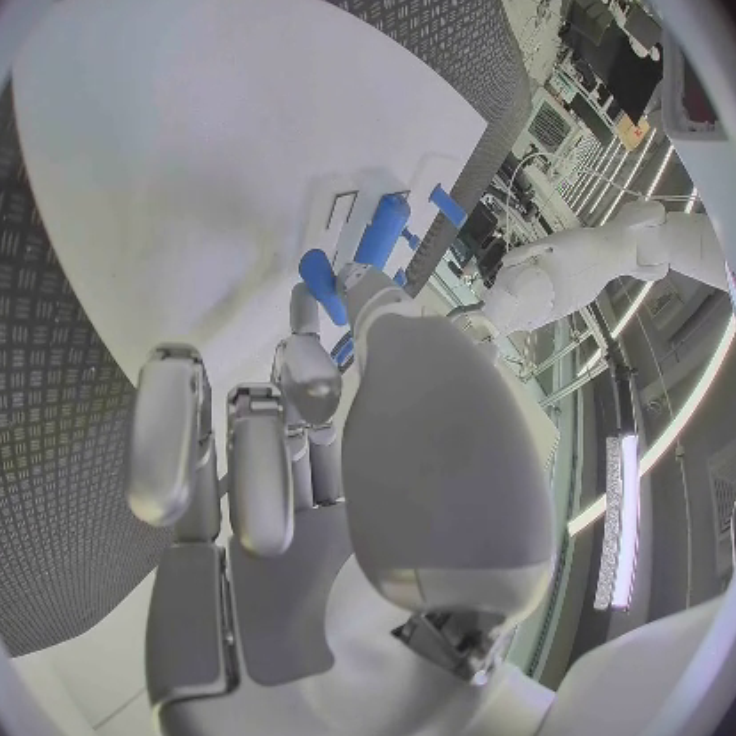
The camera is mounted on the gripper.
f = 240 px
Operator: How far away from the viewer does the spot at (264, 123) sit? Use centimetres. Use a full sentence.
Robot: The estimated depth of the spot at (264, 123) from the camera is 6.5 centimetres.
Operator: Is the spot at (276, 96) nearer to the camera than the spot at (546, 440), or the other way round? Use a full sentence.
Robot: Checking the spot at (546, 440) against the spot at (276, 96), the one with less depth is the spot at (276, 96).
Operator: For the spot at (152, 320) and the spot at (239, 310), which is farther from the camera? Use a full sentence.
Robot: When the spot at (152, 320) and the spot at (239, 310) are compared by camera distance, the farther is the spot at (239, 310).
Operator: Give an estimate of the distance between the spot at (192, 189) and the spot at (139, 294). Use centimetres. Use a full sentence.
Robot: The spot at (192, 189) and the spot at (139, 294) are 3.9 centimetres apart.
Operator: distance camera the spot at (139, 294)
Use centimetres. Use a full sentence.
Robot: Looking through the camera, the spot at (139, 294) is about 6.5 centimetres away.
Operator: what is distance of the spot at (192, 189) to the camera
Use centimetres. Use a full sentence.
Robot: The spot at (192, 189) lies at roughly 6.0 centimetres from the camera.
